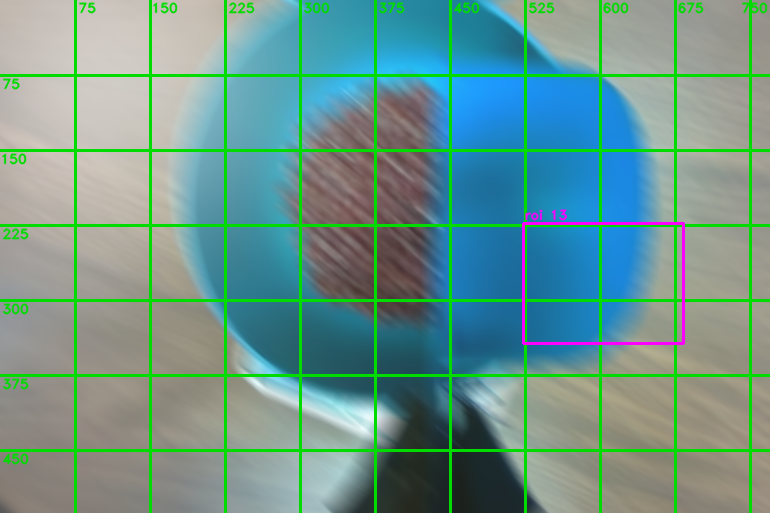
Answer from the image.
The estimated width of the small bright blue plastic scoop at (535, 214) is 44 millimetres.
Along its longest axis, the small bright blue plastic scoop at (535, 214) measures 66 millimetres.
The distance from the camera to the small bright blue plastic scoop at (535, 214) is 93 millimetres.
